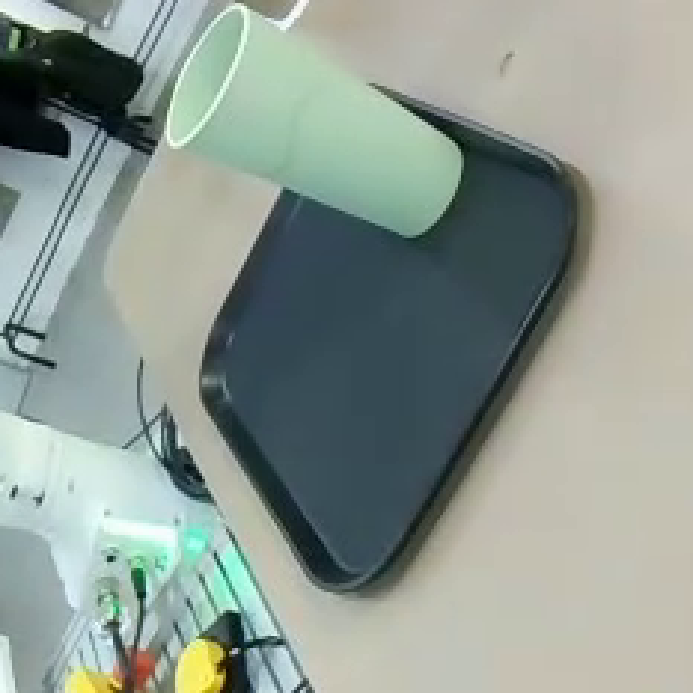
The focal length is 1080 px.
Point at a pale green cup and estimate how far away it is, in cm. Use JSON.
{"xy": [266, 105], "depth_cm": 54.1}
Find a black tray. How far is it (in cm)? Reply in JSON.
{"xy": [364, 355], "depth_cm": 64.9}
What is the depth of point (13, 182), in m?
4.24
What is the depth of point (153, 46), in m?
4.14
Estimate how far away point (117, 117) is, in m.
4.07
